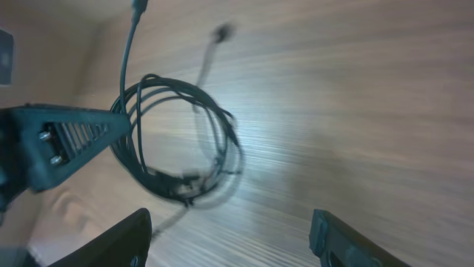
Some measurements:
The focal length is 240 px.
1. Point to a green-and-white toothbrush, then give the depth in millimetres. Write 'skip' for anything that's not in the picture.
skip
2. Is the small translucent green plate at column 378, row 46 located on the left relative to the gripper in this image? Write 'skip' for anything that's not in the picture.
skip
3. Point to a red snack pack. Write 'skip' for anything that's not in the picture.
skip
